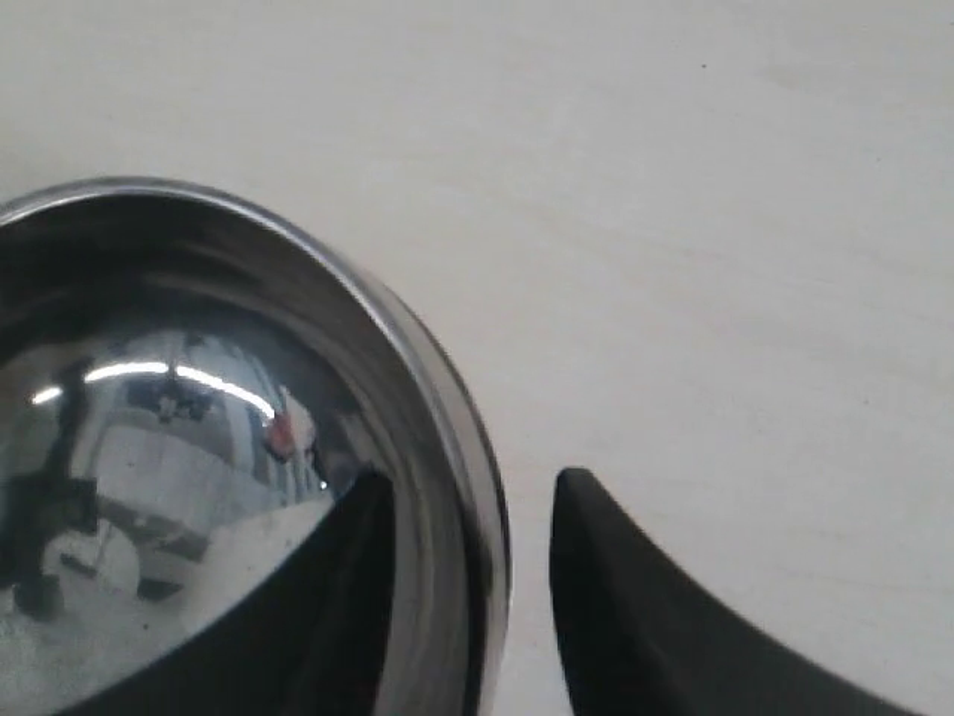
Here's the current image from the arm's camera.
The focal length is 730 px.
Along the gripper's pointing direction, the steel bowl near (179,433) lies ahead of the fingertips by 0.034m.
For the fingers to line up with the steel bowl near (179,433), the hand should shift 0.060m to the left.
